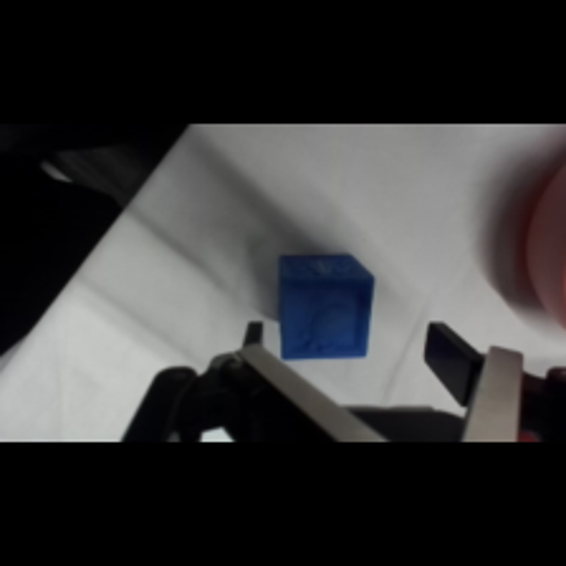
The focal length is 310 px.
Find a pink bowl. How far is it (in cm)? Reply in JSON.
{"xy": [547, 236], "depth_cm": 19.1}
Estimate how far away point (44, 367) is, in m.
0.246
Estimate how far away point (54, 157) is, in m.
1.039
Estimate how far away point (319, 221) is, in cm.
21.9
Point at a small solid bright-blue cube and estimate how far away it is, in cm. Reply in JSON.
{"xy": [324, 301], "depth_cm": 18.6}
